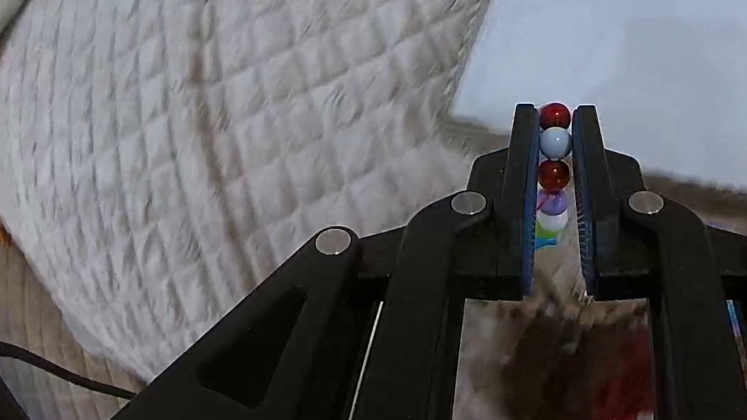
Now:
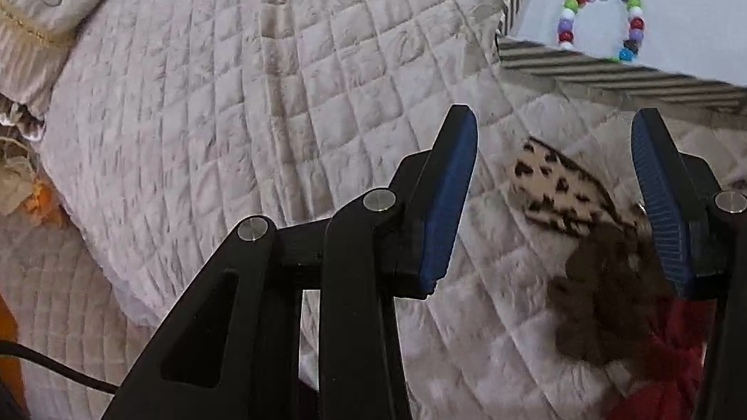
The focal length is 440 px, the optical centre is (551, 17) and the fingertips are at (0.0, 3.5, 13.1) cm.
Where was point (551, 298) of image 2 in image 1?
[500, 375]
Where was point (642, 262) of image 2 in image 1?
[585, 350]
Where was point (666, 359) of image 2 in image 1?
out of view
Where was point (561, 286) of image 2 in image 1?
[513, 373]
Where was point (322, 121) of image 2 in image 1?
[259, 187]
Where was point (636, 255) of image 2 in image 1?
[578, 341]
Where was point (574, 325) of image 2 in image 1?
[522, 398]
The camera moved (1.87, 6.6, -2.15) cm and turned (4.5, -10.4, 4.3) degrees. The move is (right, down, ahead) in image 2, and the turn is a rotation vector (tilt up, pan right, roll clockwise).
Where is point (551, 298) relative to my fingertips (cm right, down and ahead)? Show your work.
Match in image 1: (500, 375)
Lens distortion: too large to triangulate
Estimated depth ~ 16.5 cm
Right of the camera ~ 0.0 cm
Down from the camera ~ 12.3 cm
From the fingertips = (right, down, depth) - fingertips = (0.0, 12.3, 16.5) - (0.0, 3.5, 13.1) = (0.0, 8.8, 3.4) cm
Between the fingers? no
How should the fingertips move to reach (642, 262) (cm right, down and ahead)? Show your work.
Match in image 1: (585, 350)
Lens distortion: too large to triangulate
Estimated depth ~ 17.0 cm
Right of the camera ~ 4.1 cm
Down from the camera ~ 10.9 cm
From the fingertips = (right, down, depth) - fingertips = (4.1, 10.9, 17.0) - (0.0, 3.5, 13.1) = (4.1, 7.4, 3.9) cm
Between the fingers? no
